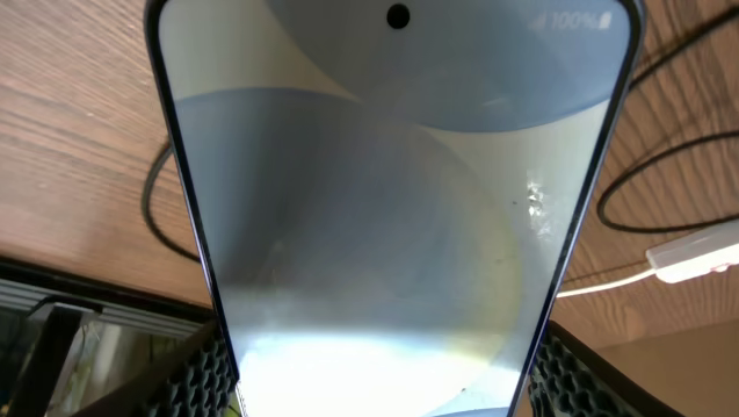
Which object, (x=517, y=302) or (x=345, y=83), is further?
(x=517, y=302)

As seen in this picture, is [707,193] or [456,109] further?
[707,193]

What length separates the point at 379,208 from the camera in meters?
0.07

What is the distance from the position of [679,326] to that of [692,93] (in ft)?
2.02

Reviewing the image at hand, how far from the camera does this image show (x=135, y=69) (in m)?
0.18

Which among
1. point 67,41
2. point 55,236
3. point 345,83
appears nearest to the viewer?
point 345,83

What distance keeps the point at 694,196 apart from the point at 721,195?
0.02 meters

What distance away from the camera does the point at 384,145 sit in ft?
0.21

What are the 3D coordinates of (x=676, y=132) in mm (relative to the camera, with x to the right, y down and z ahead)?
(201, -49, 243)

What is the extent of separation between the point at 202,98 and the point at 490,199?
0.171ft

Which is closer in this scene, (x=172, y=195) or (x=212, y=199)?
(x=212, y=199)

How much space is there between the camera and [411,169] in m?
0.07

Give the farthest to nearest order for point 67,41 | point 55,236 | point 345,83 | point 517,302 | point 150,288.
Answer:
point 150,288 → point 55,236 → point 67,41 → point 517,302 → point 345,83

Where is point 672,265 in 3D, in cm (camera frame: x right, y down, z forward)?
(29.5, 5.5, 36.3)

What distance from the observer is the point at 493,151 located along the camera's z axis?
64 millimetres

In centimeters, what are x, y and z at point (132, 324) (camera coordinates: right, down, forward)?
(-24.7, 12.1, 38.9)

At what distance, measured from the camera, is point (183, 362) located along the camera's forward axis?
2.82 inches

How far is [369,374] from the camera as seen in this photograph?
0.302ft

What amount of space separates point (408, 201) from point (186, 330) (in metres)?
0.43

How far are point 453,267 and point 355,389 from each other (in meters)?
0.04

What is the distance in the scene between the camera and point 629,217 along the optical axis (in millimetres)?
328

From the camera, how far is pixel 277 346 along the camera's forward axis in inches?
3.42

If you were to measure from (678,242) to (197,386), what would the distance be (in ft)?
1.46
